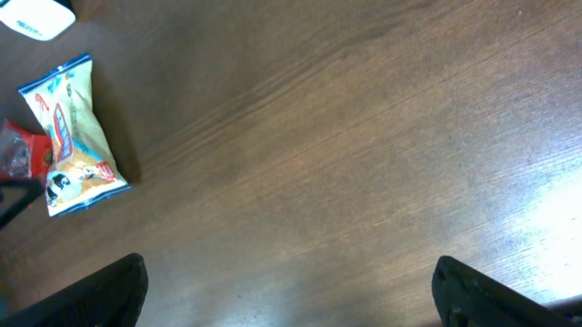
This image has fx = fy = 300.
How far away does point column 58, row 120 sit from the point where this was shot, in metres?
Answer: 0.435
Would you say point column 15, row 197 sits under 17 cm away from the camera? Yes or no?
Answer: No
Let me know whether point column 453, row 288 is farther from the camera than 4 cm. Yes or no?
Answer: Yes
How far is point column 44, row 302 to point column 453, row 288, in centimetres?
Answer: 10.2
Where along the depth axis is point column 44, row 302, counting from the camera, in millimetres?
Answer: 63
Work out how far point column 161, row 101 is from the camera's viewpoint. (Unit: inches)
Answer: 16.2
